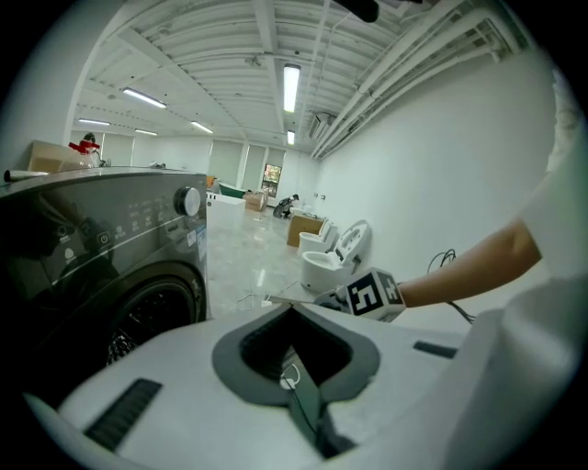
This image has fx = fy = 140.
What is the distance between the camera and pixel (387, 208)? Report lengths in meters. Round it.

1.27 m.

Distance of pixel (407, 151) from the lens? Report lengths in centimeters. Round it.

100 cm.

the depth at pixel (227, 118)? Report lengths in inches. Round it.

124 in.

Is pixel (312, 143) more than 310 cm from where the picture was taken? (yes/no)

Yes.

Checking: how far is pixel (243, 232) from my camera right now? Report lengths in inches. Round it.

113 in.

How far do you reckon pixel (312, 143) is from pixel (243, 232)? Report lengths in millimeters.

3798 mm.

